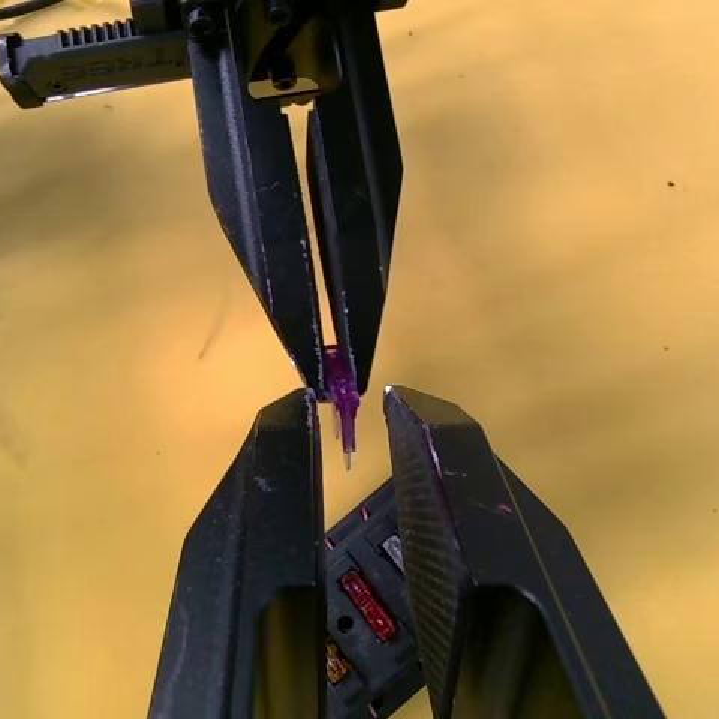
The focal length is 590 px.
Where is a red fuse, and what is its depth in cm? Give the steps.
Position in the image: (367, 604)
Edges: (346, 574), (394, 637)
Size in pixels = sqrt((394 - 346)^2 + (637 - 574)^2) = 79 px
Physical size: about 2.0 cm
Depth = focal length * physical size / size in pixels = 590 * 2.0 / 79 = 14.9 cm
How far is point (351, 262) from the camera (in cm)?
10.6
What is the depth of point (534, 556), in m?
0.06
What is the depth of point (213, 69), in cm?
11.2
